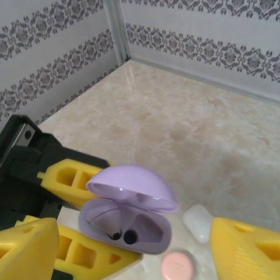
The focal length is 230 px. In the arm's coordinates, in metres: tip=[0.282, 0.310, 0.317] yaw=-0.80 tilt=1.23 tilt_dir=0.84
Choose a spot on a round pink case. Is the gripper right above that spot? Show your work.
Round pink case: at (178, 266)
Where the gripper would land: (143, 248)
Gap right in the image ≈ 0.013 m
Gap up in the image ≈ 0.062 m, ignoring height (the point only appears below the landing spot because of the viewpoint)
Image right, in the arm's axes = (cos(yaw), sin(yaw)) = (cos(-0.80), sin(-0.80)) = (0.697, -0.717)
Image up, in the arm's axes = (-sin(yaw), cos(yaw)) = (0.717, 0.697)
Move = gap right × image right + gap up × image up = 0.013 × (0.697, -0.717) + 0.062 × (0.717, 0.697) = (0.054, 0.034) m
Goal = tip + move = (0.282, 0.310) + (0.054, 0.034) = (0.336, 0.344) m
Length of the move = √(0.054² + 0.034²) = 0.064 m
Lined up (within 0.02 m)? 0.064 ≥ 0.02, so no
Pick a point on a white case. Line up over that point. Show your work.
White case: at (198, 223)
Where the gripper would land: (143, 248)
Gap right in the image ≈ 0.053 m
Gap up in the image ≈ 0.123 m
Image right, in the arm's axes = (cos(yaw), sin(yaw)) = (cos(-0.80), sin(-0.80)) = (0.697, -0.717)
Image up, in the arm's axes = (-sin(yaw), cos(yaw)) = (0.717, 0.697)
Move = gap right × image right + gap up × image up = 0.053 × (0.697, -0.717) + 0.123 × (0.717, 0.697) = (0.125, 0.048) m
Goal = tip + move = (0.282, 0.310) + (0.125, 0.048) = (0.407, 0.358) m
Length of the move = √(0.125² + 0.048²) = 0.134 m
Lined up before the move (within 0.02 m)? 0.134 ≥ 0.02, so no
